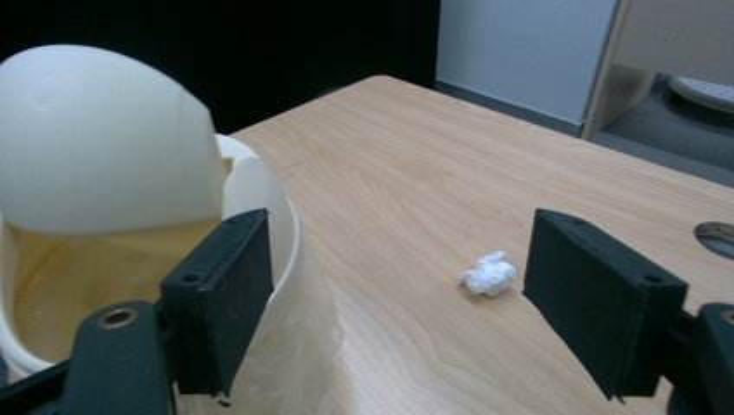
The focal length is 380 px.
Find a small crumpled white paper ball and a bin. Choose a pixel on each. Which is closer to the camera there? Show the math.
Small crumpled white paper ball: pixel (489, 275), depth ≈ 29.1 cm
Bin: pixel (260, 184), depth ≈ 16.8 cm
Depths: 16.8 < 29.1
Closer to the camera: bin
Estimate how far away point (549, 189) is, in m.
0.400
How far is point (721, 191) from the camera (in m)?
0.374
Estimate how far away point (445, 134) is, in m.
0.510
